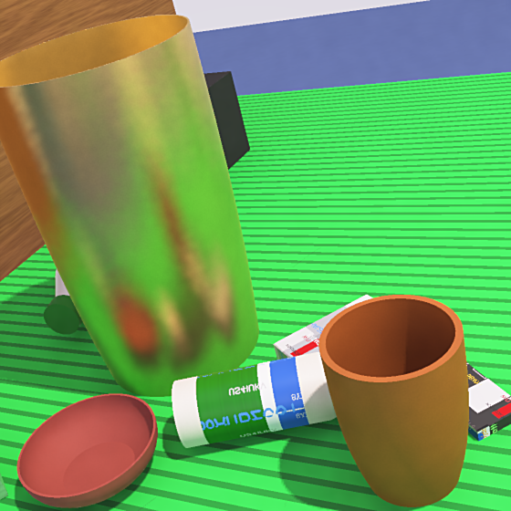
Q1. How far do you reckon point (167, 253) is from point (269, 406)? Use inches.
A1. Roughly 4.4 in.

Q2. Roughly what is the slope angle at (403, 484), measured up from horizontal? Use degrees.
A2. Roughly 79 degrees.

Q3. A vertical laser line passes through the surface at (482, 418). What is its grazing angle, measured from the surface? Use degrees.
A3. Roughly 90 degrees.

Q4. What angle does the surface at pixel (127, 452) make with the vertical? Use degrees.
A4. Roughly 89 degrees.

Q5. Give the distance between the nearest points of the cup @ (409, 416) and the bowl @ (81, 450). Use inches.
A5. Roughly 4.7 in.

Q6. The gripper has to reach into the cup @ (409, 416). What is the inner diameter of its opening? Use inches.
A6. Roughly 2.5 in.

